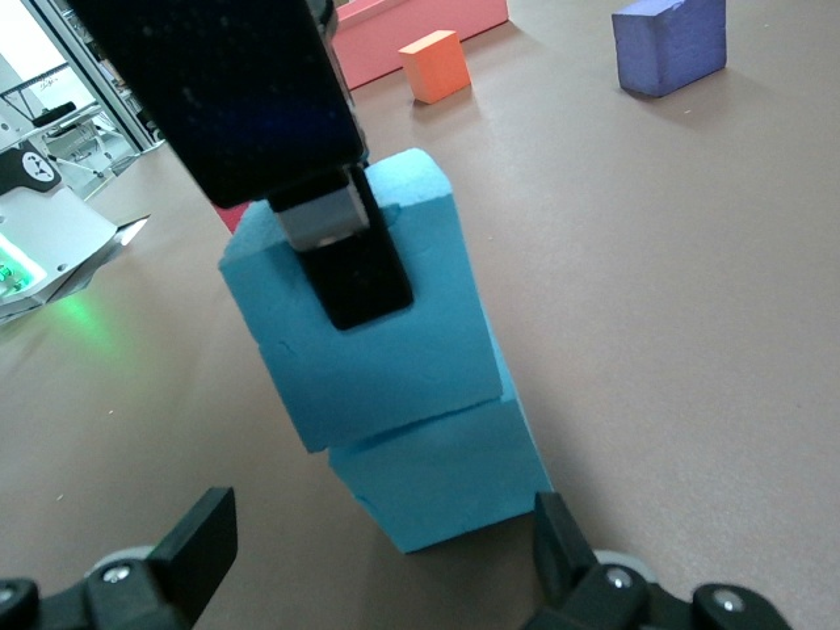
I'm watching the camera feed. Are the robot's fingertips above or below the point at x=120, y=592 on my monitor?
above
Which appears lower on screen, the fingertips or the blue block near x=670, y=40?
the fingertips
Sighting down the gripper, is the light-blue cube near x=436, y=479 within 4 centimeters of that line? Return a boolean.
true
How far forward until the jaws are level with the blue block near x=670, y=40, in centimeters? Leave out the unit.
23.7
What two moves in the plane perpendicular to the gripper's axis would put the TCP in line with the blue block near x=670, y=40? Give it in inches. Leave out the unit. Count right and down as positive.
(+7.7, -9.4)
